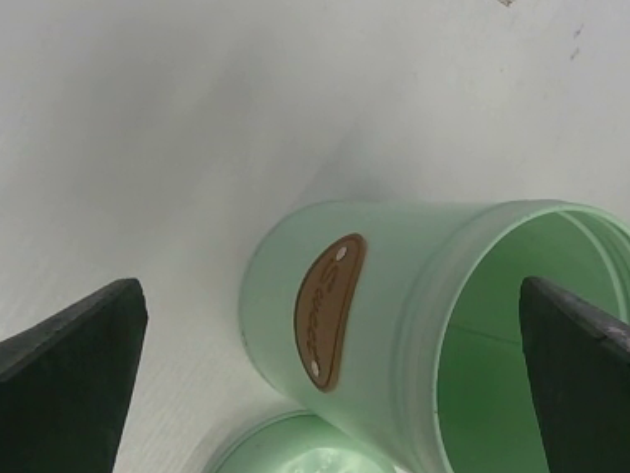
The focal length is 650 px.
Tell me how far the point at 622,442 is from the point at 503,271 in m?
0.172

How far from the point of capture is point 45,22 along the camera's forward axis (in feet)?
0.877

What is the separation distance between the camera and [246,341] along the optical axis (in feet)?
1.023

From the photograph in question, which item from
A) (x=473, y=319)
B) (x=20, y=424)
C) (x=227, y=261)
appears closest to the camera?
(x=20, y=424)

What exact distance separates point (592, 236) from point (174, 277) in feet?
0.586

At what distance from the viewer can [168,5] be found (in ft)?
0.947

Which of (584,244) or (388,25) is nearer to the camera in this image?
(584,244)

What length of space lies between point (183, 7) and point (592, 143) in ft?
0.890

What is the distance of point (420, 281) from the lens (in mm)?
191

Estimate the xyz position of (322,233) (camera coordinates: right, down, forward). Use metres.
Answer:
(0.003, -0.002, 0.259)

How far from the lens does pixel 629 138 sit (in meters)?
0.425

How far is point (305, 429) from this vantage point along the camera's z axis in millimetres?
314

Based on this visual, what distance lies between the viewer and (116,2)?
0.279 metres

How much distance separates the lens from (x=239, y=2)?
0.303 meters

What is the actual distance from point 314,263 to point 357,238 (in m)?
0.022

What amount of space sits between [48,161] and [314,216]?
0.114 metres

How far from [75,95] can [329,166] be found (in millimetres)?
124

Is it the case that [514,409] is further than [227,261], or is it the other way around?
[227,261]

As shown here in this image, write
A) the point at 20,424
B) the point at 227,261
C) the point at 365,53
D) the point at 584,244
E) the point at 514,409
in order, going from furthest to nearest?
the point at 365,53 > the point at 227,261 > the point at 514,409 > the point at 584,244 > the point at 20,424

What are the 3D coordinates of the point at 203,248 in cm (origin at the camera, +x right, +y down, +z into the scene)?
(-5.2, 0.5, 30.2)

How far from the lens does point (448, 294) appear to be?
0.179m

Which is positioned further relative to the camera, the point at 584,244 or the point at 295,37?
the point at 295,37

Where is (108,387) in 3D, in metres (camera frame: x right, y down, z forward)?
(-0.040, 0.029, 0.128)
